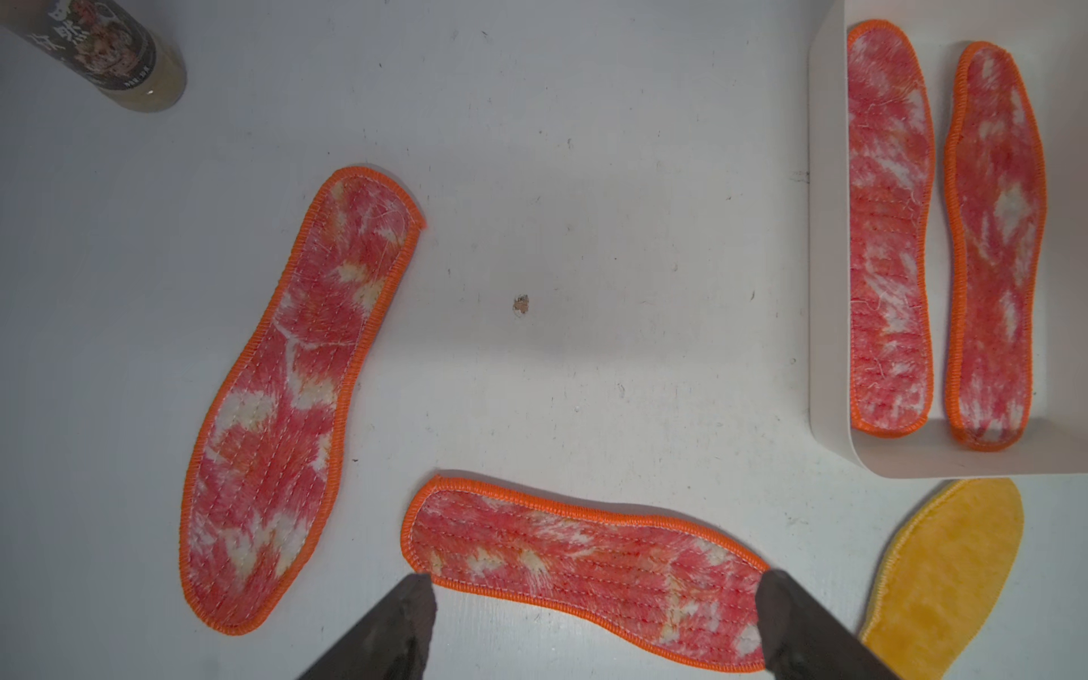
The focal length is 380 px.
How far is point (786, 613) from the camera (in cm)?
7.9
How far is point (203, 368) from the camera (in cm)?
22.9
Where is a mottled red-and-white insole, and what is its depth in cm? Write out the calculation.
Position in the image: (262, 480)
Edges: (226, 377), (346, 417)
Size in pixels = √((346 - 226)² + (417 - 377)²) = 126 px
Physical size ≈ 7.7 cm
Depth = focal length · physical size / size in pixels = 380 · 7.7 / 126 = 23.2 cm
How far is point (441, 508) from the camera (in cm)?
23.2
